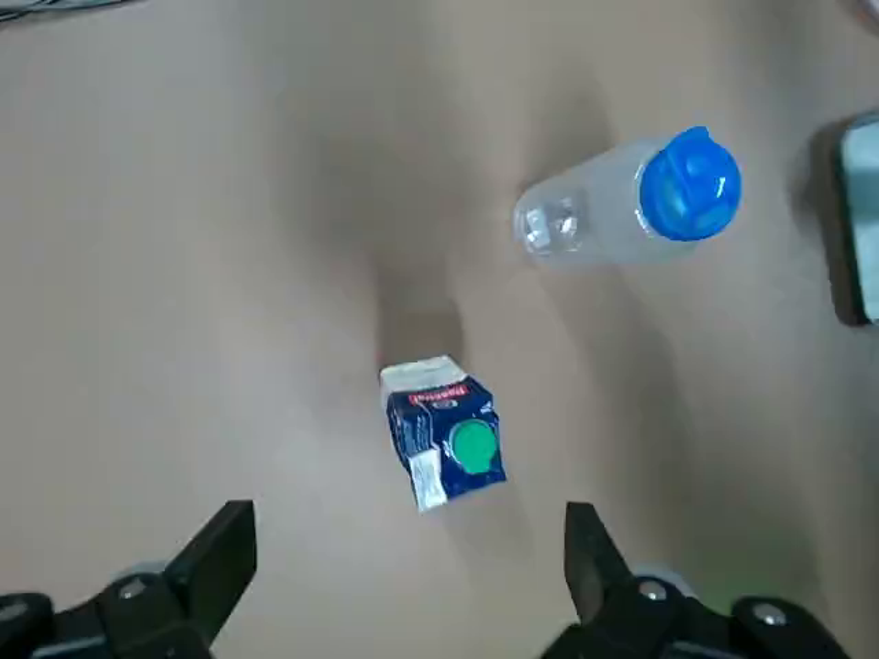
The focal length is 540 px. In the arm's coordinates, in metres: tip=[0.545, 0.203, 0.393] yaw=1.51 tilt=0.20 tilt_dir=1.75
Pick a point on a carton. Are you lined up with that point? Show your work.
Carton: at (442, 437)
Going straight down, the gripper lands at: (365, 356)
Offset right in the image ≈ 0.045 m
Offset up in the image ≈ -0.035 m
Image right, in the arm's axes = (cos(yaw), sin(yaw)) = (cos(1.51), sin(1.51)) = (0.061, 0.998)
Image up, in the arm's axes = (-sin(yaw), cos(yaw)) = (-0.998, 0.061)
Move = offset right × image right + offset up × image up = 0.045 × (0.061, 0.998) + (-0.035) × (-0.998, 0.061) = (0.038, 0.043) m
Target = tip + move = (0.545, 0.203) + (0.038, 0.043) = (0.583, 0.246) m
Distance to move = √(0.038² + 0.043²) = 0.057 m
Lined up (within 0.02 m)? 0.057 ≥ 0.02, so no
